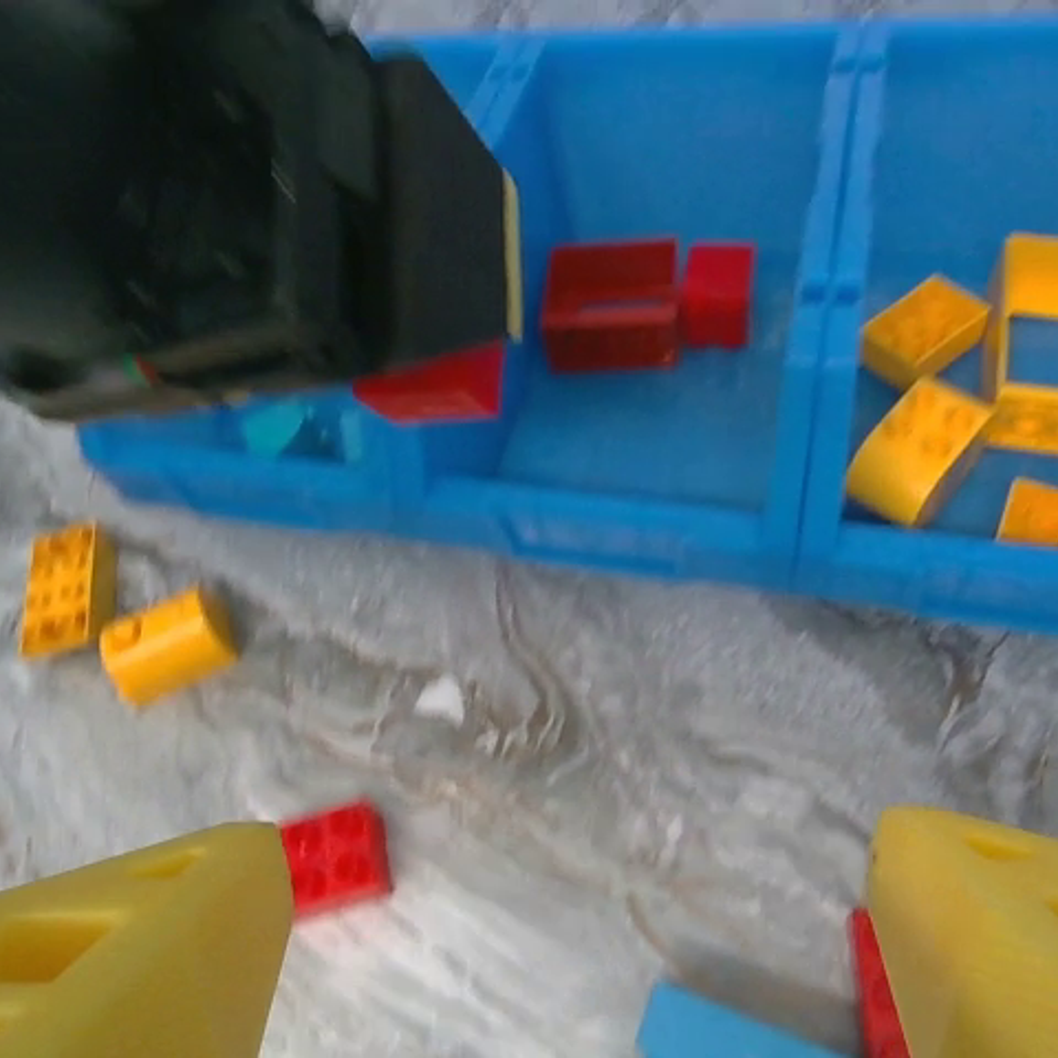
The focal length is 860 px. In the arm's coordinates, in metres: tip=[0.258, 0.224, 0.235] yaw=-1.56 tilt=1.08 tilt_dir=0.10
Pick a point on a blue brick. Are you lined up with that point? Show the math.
Blue brick: pixel (732, 1028)
Going straight down, the gripper lands at: (694, 1035)
Offset right in the image: about 0.011 m
Offset up in the image: about 0.002 m
Image right, in the arm's axes = (cos(yaw), sin(yaw)) = (cos(-1.56), sin(-1.56)) = (0.011, -1.000)
Image up, in the arm's axes = (-sin(yaw), cos(yaw)) = (1.000, 0.011)
Move = offset right * image right + offset up * image up = 0.011 * (0.011, -1.000) + 0.002 * (1.000, 0.011) = (0.002, -0.011) m
New position = tip + move = (0.258, 0.224) + (0.002, -0.011) = (0.260, 0.213) m
Distance to move = sqrt(0.002^2 + (-0.011)^2) = 0.011 m
Lined up (within 0.02 m)? 0.011 < 0.02, so yes
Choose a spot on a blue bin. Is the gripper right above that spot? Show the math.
Blue bin: pixel (609, 536)
Going straight down, the gripper lands at: (694, 1035)
Offset right in the image: about -0.014 m
Offset up in the image: about 0.160 m
Image right, in the arm's axes = (cos(yaw), sin(yaw)) = (cos(-1.56), sin(-1.56)) = (0.011, -1.000)
Image up, in the arm's axes = (-sin(yaw), cos(yaw)) = (1.000, 0.011)
Move = offset right * image right + offset up * image up = -0.014 * (0.011, -1.000) + 0.160 * (1.000, 0.011) = (0.160, 0.016) m
New position = tip + move = (0.258, 0.224) + (0.160, 0.016) = (0.418, 0.240) m
Distance to move = sqrt(0.160^2 + 0.016^2) = 0.161 m
Lined up (within 0.02 m)? 0.161 >= 0.02, so no
